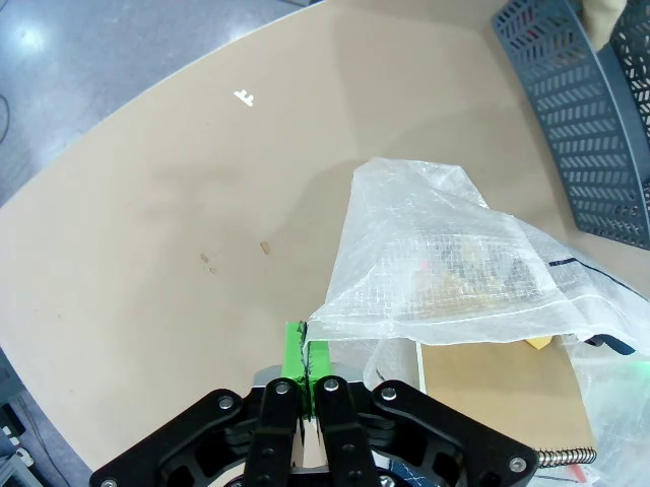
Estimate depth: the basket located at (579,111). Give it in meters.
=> 0.257 meters from the camera.
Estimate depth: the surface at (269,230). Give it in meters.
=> 0.333 meters from the camera.
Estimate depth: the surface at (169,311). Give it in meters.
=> 0.337 meters from the camera.
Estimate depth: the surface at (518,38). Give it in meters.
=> 0.283 meters from the camera.
